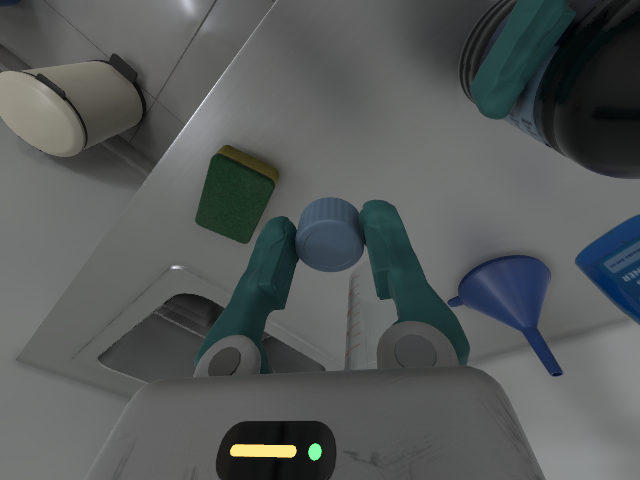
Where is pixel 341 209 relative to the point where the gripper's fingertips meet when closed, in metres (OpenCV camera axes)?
(0.005, -0.008, -0.011)

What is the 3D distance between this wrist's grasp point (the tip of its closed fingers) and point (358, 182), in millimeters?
175

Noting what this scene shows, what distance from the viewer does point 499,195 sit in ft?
0.927

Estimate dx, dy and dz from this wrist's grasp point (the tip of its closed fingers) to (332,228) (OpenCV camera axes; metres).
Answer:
(0.001, 0.000, -0.016)

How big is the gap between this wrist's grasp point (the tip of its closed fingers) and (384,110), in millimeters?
170

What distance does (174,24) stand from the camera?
926 mm

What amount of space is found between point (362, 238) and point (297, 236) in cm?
2.8

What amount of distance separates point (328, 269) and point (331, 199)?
3.3cm

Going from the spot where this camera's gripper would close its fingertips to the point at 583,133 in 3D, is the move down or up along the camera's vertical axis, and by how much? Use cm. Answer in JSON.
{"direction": "up", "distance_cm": 3.2}

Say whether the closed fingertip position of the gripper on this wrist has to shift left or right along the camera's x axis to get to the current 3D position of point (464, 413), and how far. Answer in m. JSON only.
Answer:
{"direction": "right", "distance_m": 0.017}

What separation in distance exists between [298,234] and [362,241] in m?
0.028

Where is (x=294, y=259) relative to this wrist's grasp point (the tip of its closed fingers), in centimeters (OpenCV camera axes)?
(-1.6, 1.4, -0.5)

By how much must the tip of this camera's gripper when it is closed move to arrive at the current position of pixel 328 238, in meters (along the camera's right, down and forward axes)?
(-0.001, 0.004, -0.012)

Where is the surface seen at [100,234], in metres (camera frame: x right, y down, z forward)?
(-0.802, -0.020, 0.941)

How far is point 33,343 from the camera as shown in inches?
23.00

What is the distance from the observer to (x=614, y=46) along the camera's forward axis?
3.08 inches

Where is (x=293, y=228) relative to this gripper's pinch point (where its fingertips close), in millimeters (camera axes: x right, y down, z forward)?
(-17, 0, -5)

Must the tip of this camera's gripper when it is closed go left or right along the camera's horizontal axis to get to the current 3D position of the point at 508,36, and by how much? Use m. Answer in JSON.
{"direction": "right", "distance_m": 0.070}

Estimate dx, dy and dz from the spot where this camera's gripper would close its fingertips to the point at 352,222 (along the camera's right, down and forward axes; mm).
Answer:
(9, -2, -13)

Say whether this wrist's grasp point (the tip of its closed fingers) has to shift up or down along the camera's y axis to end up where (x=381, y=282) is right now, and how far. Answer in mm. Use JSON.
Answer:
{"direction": "down", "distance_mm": 20}
